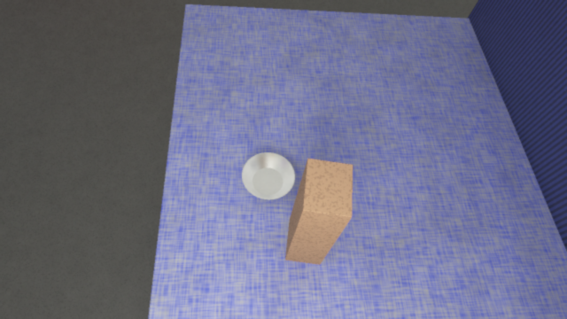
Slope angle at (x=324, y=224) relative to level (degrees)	90
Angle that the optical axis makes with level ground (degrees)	59
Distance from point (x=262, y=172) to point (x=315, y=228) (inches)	10
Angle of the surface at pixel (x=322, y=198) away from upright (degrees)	90
